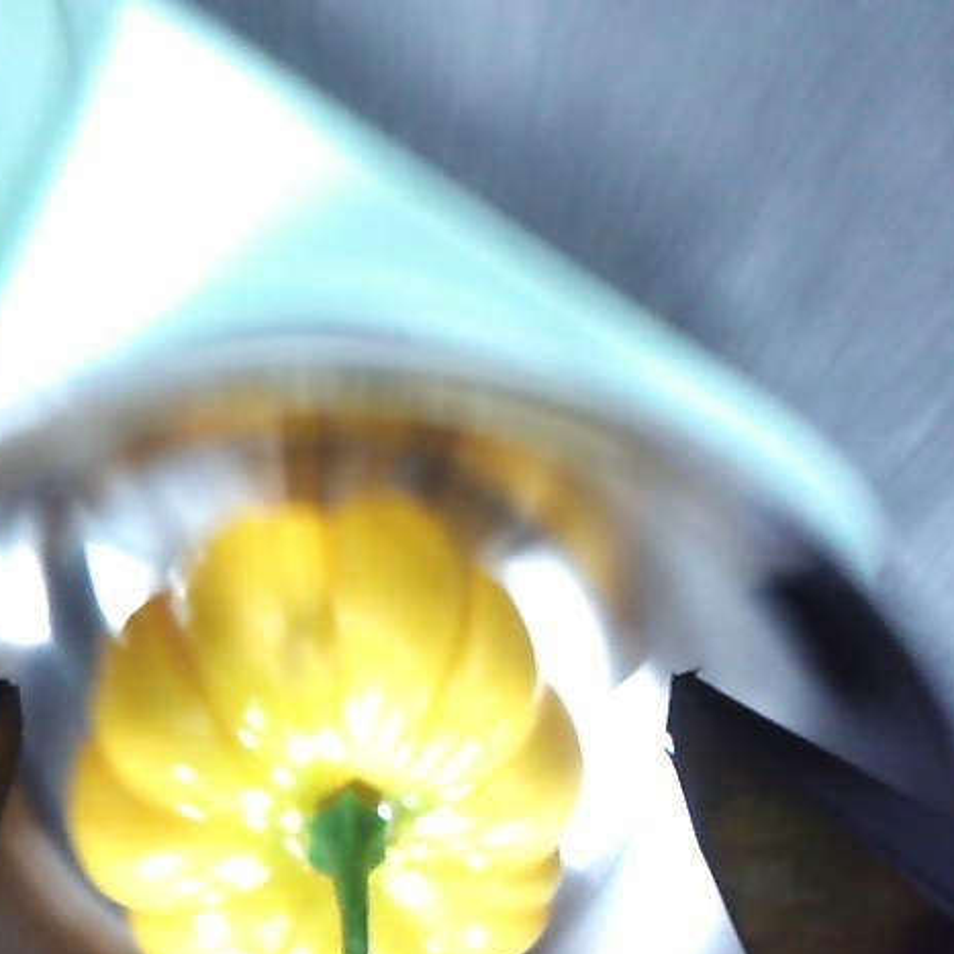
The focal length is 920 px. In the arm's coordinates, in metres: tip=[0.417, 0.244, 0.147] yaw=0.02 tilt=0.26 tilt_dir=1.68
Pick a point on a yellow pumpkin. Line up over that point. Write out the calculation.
Yellow pumpkin: pixel (334, 762)
Where the gripper would land: (353, 689)
Error right in the image ≈ -0.002 m
Error up in the image ≈ -0.011 m
Image right, in the arm's axes = (cos(yaw), sin(yaw)) = (cos(0.02), sin(0.02)) = (1.000, 0.020)
Image up, in the arm's axes = (-sin(yaw), cos(yaw)) = (-0.020, 1.000)
Move = error right · image right + error up · image up = -0.002 · (1.000, 0.020) + (-0.011) · (-0.020, 1.000) = (-0.002, -0.011) m
Goal = tip + move = (0.417, 0.244) + (-0.002, -0.011) = (0.415, 0.233) m
Distance to move = √((-0.002)² + (-0.011)²) = 0.011 m
Lined up before moving (within 0.02 m)? 0.011 < 0.02, so yes
